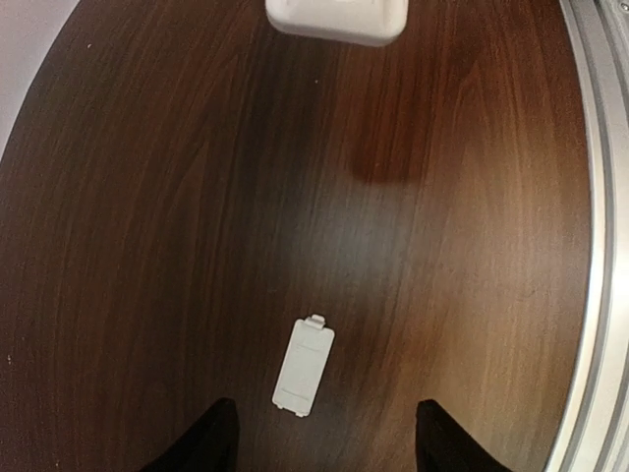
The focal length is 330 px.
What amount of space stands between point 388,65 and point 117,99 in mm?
261

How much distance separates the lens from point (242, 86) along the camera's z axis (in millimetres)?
231

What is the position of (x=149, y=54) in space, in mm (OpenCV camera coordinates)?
(-177, -196, 269)

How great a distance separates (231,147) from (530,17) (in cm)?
26.4

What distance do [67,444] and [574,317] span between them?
0.441 meters

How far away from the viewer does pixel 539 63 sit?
18.2 centimetres

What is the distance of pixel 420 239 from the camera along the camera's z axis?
7.24 inches

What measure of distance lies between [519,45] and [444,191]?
14.0cm

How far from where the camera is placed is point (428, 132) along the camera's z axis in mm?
193

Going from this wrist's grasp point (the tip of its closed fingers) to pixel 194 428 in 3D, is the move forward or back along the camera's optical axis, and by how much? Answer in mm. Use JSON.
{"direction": "back", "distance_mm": 22}

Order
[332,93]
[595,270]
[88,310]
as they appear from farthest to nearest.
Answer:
[88,310]
[332,93]
[595,270]

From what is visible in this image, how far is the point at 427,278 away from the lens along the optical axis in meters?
0.180

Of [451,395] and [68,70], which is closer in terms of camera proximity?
[451,395]

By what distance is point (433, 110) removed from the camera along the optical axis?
0.637 ft

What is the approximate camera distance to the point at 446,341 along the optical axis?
171 millimetres

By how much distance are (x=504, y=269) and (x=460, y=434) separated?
0.418 feet

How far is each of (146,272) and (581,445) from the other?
323mm

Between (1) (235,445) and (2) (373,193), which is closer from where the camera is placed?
(1) (235,445)

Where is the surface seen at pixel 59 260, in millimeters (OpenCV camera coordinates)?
(-256, 14, 253)

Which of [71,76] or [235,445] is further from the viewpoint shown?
[71,76]

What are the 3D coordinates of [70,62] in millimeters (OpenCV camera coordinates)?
(-351, -255, 319)

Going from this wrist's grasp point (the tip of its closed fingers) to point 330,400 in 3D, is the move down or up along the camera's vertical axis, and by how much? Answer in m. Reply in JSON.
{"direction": "down", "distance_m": 0.038}

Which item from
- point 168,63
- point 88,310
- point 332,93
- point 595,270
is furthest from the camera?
point 168,63

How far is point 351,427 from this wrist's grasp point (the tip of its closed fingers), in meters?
0.099

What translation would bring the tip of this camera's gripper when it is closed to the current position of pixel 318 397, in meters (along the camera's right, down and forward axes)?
(-0.003, 0.037, 0.089)

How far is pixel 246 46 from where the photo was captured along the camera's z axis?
0.781 ft

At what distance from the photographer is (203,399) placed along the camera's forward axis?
0.648 ft
